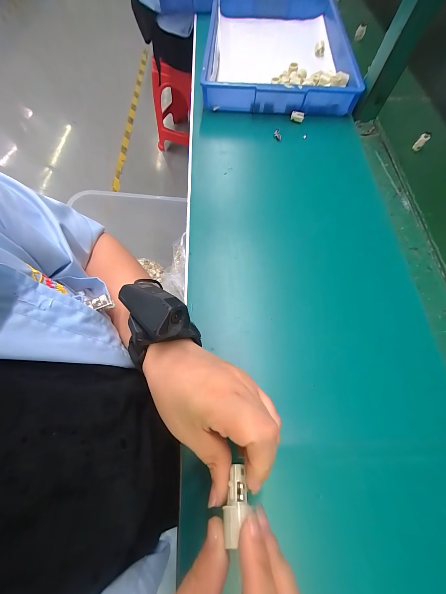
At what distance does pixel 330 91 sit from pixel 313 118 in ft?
0.14

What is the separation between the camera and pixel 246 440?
0.416ft

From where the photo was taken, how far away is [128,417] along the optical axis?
18.5 cm

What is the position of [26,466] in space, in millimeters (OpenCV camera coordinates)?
(-106, 91, 122)

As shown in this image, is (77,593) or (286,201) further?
(286,201)

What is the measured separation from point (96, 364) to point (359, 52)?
3.146 feet

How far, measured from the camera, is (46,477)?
0.13 meters

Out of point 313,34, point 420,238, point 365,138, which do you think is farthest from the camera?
point 313,34

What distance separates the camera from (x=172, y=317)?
0.17 m

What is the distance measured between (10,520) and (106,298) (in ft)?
0.46

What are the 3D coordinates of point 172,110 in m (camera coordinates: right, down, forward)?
(-0.337, -1.241, 1.511)

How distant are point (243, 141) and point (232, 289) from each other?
48.7cm

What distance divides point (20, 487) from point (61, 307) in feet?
0.35

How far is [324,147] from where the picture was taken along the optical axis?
17.89 inches

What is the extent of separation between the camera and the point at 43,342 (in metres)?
0.15

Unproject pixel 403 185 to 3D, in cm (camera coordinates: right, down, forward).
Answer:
(30.4, -18.7, 38.1)

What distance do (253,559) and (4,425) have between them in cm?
14.7

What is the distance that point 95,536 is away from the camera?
14.9 centimetres

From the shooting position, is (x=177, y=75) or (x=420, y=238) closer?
(x=420, y=238)

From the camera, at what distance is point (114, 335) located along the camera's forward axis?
0.689 feet

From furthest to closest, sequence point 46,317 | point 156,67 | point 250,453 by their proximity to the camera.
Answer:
1. point 156,67
2. point 46,317
3. point 250,453

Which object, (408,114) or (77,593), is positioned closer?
(77,593)

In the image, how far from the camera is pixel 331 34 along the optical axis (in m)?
0.61
